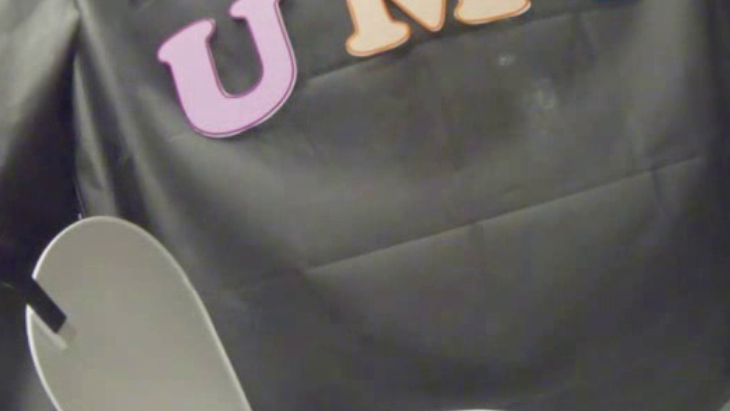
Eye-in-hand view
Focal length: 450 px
- What is the Euclidean distance between the spot at (386,337) and the black cloth booth wall at (478,206)? Use cm.
- 28.4 cm
- How far does the black cloth booth wall at (478,206) lie from the point of view of this shot? Use cm.
- Roughly 69.1 cm.
- What's the camera depth reading for the spot at (678,83)? Use cm.
- Estimated at 62.8 cm.
- distance camera the spot at (657,173)
Use cm.
- Roughly 63.0 cm from the viewpoint.
